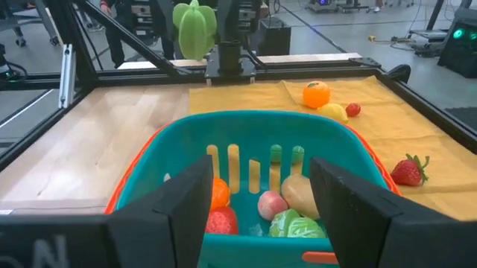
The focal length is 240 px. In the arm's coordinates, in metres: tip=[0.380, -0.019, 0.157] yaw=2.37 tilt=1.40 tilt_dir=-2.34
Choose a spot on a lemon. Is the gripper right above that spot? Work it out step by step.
Lemon: pixel (332, 112)
Spot straight below the gripper: below the image
Error right in the image ≈ 0.147 m
Error up in the image ≈ 0.292 m
Image right, in the arm's axes = (cos(yaw), sin(yaw)) = (cos(2.37), sin(2.37)) = (-0.717, 0.697)
Image up, in the arm's axes = (-sin(yaw), cos(yaw)) = (-0.697, -0.717)
Move = error right * image right + error up * image up = 0.147 * (-0.717, 0.697) + 0.292 * (-0.697, -0.717) = (-0.309, -0.107) m
Target = tip + move = (0.380, -0.019) + (-0.309, -0.107) = (0.071, -0.126) m
Distance to move = sqrt((-0.309)^2 + (-0.107)^2) = 0.327 m
Lined up (within 0.02 m)? 0.327 >= 0.02, so no
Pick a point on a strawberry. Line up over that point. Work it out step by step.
Strawberry: pixel (408, 170)
Spot straight below the gripper: below the image
Error right in the image ≈ 0.205 m
Error up in the image ≈ 0.161 m
Image right, in the arm's axes = (cos(yaw), sin(yaw)) = (cos(2.37), sin(2.37)) = (-0.717, 0.697)
Image up, in the arm's axes = (-sin(yaw), cos(yaw)) = (-0.697, -0.717)
Move = error right * image right + error up * image up = 0.205 * (-0.717, 0.697) + 0.161 * (-0.697, -0.717) = (-0.259, 0.027) m
Target = tip + move = (0.380, -0.019) + (-0.259, 0.027) = (0.121, 0.008) m
Distance to move = sqrt((-0.259)^2 + 0.027^2) = 0.260 m
Lined up already (within 0.02 m)? 0.260 >= 0.02, so no
